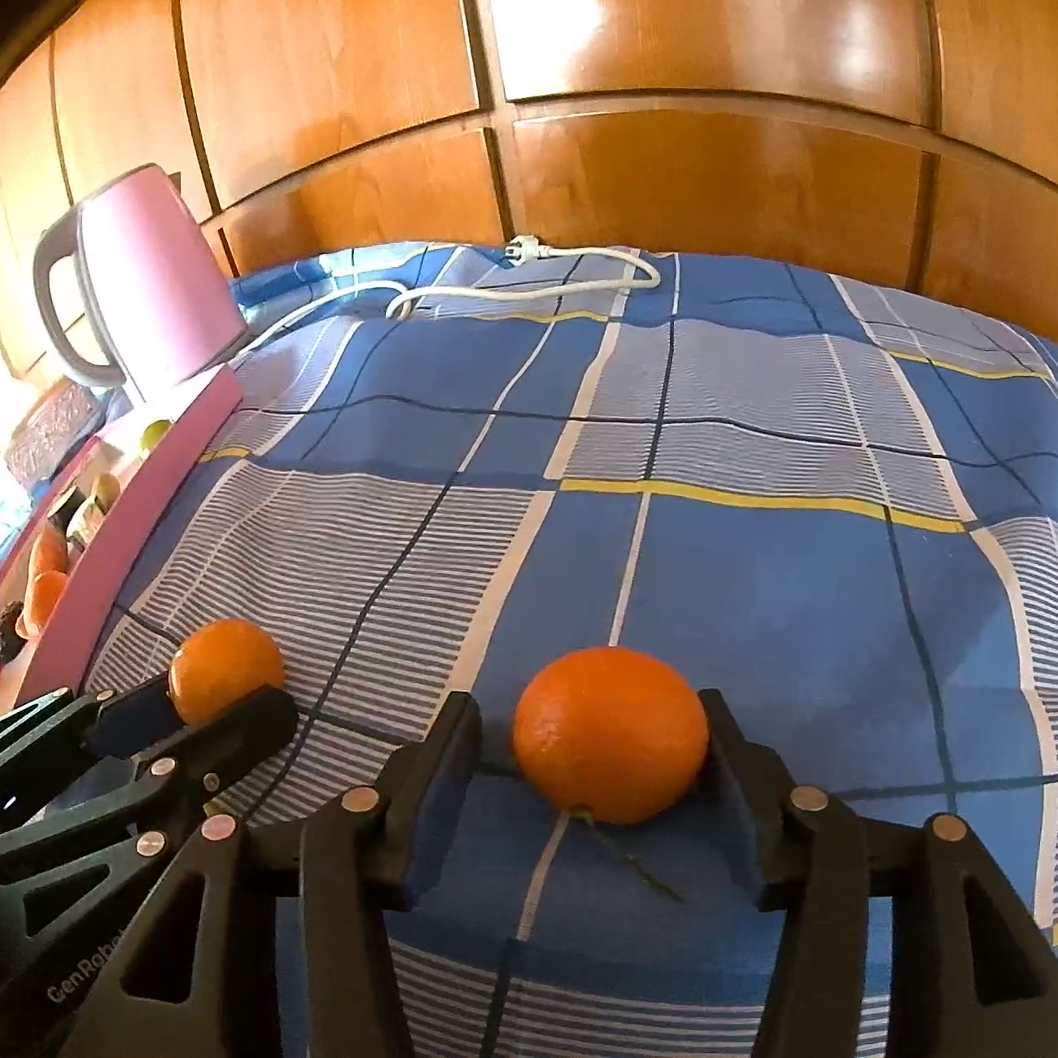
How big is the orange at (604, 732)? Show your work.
Actual size ≈ 3.9 cm
Opposite edges: (516, 706), (702, 761)
Apparent size = √((702 − 516)² + (761 − 706)²) = 194 px
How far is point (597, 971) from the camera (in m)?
0.08
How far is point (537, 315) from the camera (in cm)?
28.9
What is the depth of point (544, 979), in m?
0.08
